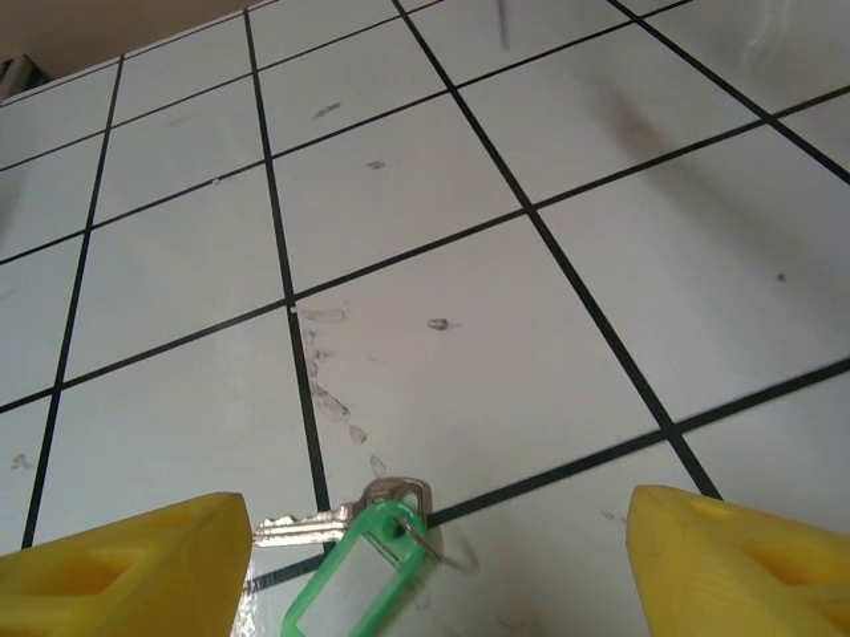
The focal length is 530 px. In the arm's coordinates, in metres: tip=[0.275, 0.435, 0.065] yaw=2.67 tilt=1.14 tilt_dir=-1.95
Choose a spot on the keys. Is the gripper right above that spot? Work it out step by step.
Keys: at (379, 522)
Going straight down, the gripper lands at: (475, 584)
Gap right in the image: about -0.025 m
Gap up in the image: about 0.016 m
Image right, in the arm's axes = (cos(yaw), sin(yaw)) = (cos(2.67), sin(2.67)) = (-0.891, 0.454)
Image up, in the arm's axes = (-sin(yaw), cos(yaw)) = (-0.454, -0.891)
Move = gap right * image right + gap up * image up = -0.025 * (-0.891, 0.454) + 0.016 * (-0.454, -0.891) = (0.015, -0.026) m
Goal = tip + move = (0.275, 0.435) + (0.015, -0.026) = (0.290, 0.409) m
Length of the move = sqrt(0.015^2 + (-0.026)^2) = 0.030 m
Lined up (within 0.02 m)? 0.030 >= 0.02, so no
